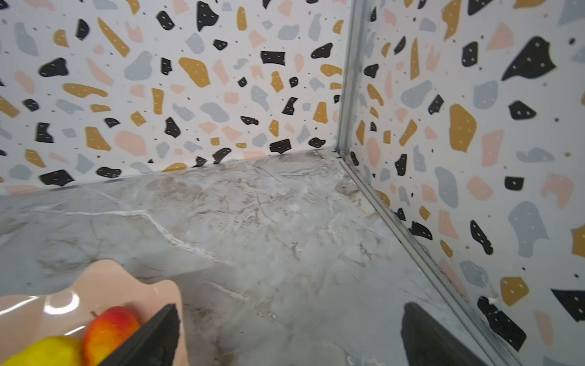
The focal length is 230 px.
> So how far away from us is the point located at (109, 327) in this picture? In centimeters, please. No need to be exact. Leave out the unit.
21
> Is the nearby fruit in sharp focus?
No, the fruit close to the camera looks blurry.
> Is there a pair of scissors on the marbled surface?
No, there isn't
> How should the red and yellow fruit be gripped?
Gently, to avoid bruising it
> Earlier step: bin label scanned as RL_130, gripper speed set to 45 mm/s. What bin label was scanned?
RL_130
